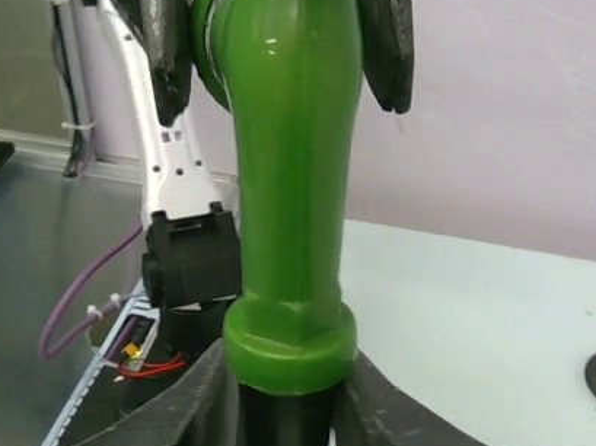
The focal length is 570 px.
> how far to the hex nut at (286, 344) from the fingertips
Roughly 3.8 centimetres.
